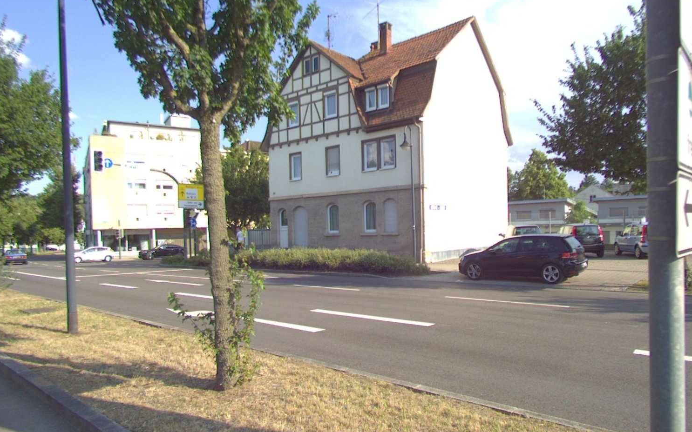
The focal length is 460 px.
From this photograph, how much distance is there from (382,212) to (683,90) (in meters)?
20.7

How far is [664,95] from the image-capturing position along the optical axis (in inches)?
75.9

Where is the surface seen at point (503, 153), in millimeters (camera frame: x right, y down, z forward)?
(9387, -3599, 27312)

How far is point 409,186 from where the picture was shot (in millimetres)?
21420

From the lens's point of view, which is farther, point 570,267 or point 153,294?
point 153,294

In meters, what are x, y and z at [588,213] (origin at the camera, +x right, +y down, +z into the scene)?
(19.60, -0.23, 36.55)

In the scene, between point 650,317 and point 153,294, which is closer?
point 650,317

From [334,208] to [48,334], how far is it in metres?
18.0

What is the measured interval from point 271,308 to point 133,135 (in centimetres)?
5158

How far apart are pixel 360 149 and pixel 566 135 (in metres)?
11.6

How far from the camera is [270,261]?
75.5 ft

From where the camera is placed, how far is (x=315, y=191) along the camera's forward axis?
83.9ft

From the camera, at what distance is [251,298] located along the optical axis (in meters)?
12.9

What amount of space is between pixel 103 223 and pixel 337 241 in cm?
3733

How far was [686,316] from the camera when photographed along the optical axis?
8.19 m

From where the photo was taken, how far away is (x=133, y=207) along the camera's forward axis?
175 ft

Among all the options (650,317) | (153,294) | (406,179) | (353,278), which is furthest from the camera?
(406,179)

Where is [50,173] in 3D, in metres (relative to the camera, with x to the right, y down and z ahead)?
(-7.19, -1.01, 11.76)

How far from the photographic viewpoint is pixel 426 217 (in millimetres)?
20949

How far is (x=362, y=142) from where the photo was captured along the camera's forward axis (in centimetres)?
2337

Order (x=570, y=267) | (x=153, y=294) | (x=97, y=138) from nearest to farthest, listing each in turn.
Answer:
(x=570, y=267)
(x=153, y=294)
(x=97, y=138)

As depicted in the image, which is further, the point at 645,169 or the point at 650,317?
the point at 645,169

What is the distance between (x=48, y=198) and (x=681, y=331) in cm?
8396
